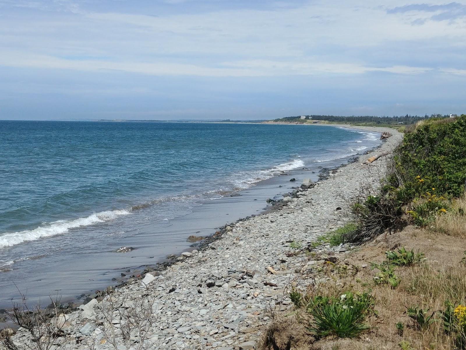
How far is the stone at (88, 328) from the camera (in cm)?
705.1
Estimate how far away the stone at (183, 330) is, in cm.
614.5
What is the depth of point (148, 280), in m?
9.40
